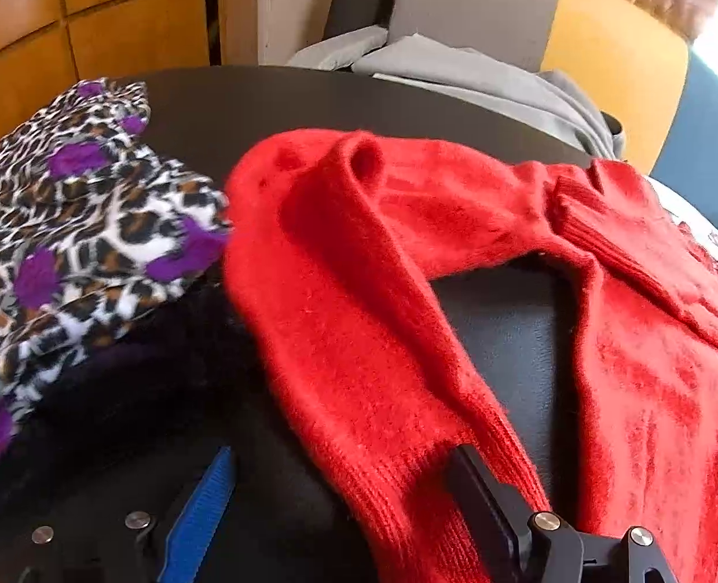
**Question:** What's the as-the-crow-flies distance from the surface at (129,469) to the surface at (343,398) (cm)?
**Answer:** 8.6 centimetres

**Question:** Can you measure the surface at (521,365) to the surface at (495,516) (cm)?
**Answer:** 9.4 centimetres

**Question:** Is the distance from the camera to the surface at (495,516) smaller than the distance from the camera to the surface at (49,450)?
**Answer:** yes

